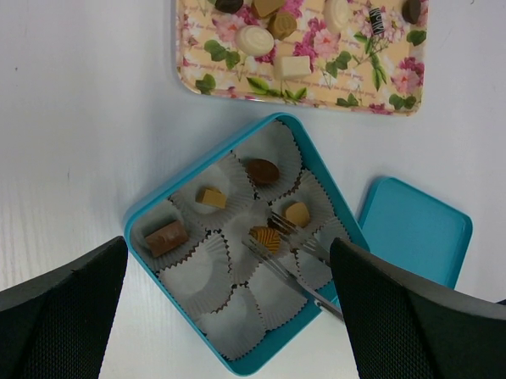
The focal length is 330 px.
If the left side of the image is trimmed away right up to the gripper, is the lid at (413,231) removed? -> no
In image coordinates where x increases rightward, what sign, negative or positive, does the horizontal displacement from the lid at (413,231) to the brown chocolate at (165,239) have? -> negative
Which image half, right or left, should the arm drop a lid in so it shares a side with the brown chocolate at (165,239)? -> left
